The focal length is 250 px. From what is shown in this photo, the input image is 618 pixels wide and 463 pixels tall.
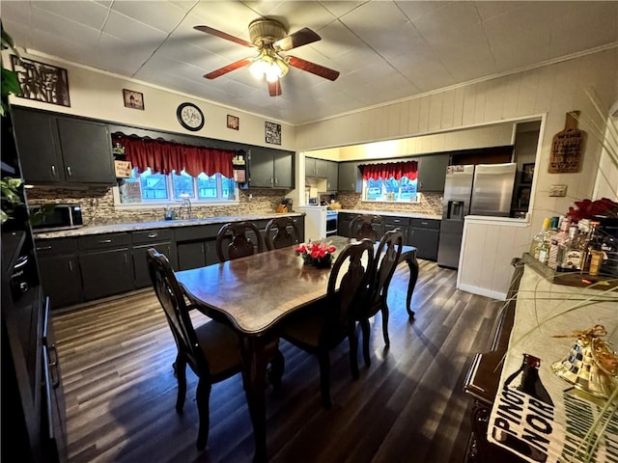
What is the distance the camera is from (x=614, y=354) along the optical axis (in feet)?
2.06

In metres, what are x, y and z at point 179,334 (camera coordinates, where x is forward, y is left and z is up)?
(1.30, 0.67, -0.53)

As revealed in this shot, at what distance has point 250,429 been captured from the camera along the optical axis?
1.41m

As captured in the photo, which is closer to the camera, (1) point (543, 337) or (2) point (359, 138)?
(1) point (543, 337)

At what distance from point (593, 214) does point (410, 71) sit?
214 cm

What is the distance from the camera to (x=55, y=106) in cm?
262

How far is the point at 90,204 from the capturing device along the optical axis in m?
3.09

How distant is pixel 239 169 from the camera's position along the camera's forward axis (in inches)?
171

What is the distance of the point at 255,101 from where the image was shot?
3.75 metres

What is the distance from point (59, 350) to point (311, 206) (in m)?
3.98

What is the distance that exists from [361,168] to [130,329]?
5239 millimetres

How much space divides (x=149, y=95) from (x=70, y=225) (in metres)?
1.82

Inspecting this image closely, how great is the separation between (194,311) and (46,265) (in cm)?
148

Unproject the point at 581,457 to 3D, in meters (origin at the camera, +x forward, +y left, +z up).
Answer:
(0.45, -0.49, -0.41)

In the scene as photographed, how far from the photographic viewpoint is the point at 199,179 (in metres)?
4.12

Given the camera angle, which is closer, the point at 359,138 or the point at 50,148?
the point at 50,148

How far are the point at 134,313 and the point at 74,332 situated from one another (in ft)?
1.56

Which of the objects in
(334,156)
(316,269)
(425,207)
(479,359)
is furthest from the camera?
(334,156)

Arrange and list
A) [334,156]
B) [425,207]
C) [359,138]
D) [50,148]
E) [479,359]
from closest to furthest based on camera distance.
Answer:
[479,359], [50,148], [359,138], [425,207], [334,156]

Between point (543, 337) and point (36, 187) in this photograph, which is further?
point (36, 187)

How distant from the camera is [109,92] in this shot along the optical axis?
2.93 metres

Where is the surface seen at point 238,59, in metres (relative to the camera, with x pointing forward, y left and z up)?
(2.58, 0.73, 1.77)

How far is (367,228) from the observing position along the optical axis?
3.07 meters
